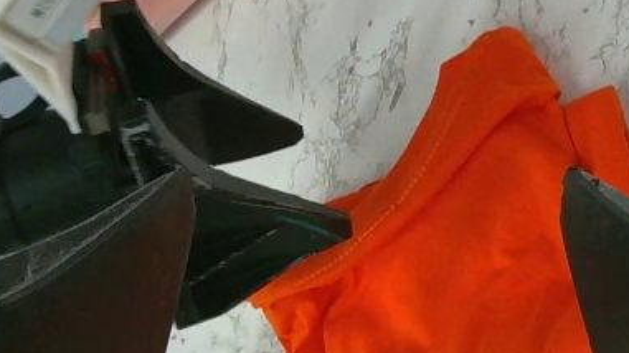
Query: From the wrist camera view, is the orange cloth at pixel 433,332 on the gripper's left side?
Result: No
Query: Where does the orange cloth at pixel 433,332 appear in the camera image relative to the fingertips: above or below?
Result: Below
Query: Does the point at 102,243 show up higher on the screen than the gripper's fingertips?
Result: No
